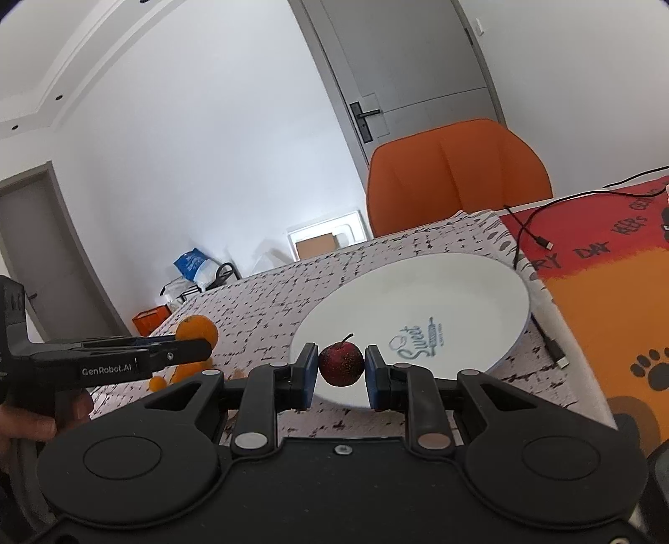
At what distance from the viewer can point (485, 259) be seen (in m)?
0.27

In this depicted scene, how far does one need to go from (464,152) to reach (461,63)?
105.0 cm

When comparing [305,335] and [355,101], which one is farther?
[355,101]

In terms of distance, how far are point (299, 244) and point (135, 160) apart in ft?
4.65

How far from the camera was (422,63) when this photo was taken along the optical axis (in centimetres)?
133.8

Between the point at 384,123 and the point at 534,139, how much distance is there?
780 mm

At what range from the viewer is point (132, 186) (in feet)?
6.21

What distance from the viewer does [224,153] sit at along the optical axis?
1728mm

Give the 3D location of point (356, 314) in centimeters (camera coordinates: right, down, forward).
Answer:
(1.3, 3.9, 31.9)

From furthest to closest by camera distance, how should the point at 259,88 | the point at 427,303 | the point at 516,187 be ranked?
the point at 259,88 → the point at 516,187 → the point at 427,303

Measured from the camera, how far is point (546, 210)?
0.42m

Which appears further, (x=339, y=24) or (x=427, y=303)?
(x=339, y=24)

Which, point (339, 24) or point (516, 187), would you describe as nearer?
point (516, 187)

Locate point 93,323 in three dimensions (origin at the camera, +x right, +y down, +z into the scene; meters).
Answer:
(-2.203, 0.409, 2.075)

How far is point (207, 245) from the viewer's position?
6.685 ft

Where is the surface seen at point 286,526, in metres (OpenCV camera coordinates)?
(-0.009, 0.038, 0.035)

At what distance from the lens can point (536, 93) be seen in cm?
91.0

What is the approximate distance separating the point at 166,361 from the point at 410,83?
1694 mm

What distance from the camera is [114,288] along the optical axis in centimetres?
235.8

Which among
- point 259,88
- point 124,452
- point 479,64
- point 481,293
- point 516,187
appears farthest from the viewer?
point 259,88

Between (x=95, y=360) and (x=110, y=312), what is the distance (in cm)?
291.3

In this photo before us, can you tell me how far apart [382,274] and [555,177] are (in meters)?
1.19

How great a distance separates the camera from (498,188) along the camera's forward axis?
2.296ft
